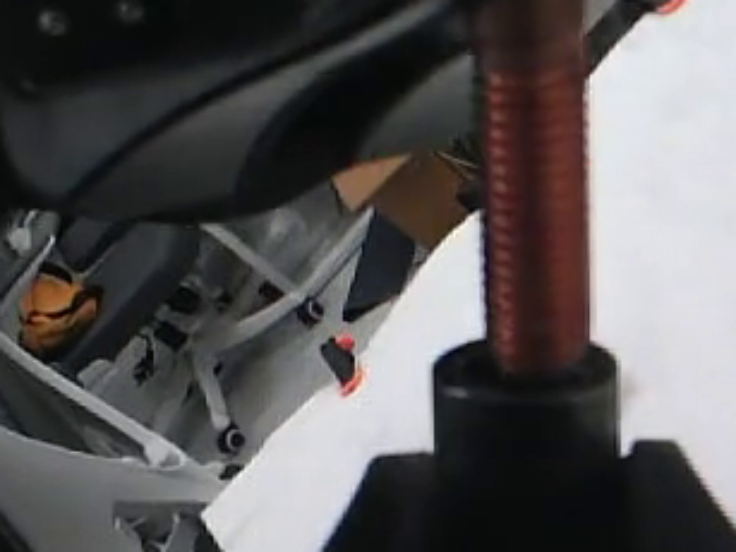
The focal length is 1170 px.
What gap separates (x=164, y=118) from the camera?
0.139 metres

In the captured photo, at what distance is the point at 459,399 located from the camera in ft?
0.348

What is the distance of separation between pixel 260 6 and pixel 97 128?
0.099ft

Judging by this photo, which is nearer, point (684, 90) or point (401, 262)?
point (684, 90)

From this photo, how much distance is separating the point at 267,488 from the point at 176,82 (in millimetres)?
559

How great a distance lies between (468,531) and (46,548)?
105.0 centimetres

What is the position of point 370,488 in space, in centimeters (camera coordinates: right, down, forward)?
(0.0, 1.9, 10.9)

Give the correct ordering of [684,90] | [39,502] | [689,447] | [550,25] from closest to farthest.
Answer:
[550,25]
[689,447]
[684,90]
[39,502]

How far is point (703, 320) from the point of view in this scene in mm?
472

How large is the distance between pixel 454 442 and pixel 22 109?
73 millimetres

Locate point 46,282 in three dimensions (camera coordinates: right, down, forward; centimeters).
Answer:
(-75.6, 0.8, 293.4)

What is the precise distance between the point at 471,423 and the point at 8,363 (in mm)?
1325

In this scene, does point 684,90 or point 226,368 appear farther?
point 226,368

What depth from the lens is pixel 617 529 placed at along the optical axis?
10.7 cm

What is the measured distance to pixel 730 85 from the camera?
57.1 cm

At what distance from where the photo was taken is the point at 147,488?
1176 mm

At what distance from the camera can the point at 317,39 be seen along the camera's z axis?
12.2cm

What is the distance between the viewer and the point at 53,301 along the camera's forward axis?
9.478 ft

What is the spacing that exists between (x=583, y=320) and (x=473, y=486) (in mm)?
18

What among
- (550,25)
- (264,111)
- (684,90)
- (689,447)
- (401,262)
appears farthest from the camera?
(401,262)

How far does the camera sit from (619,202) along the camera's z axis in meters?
0.579

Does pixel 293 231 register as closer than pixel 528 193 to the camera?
No

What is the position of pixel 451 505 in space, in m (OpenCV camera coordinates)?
(0.008, 0.021, 0.108)
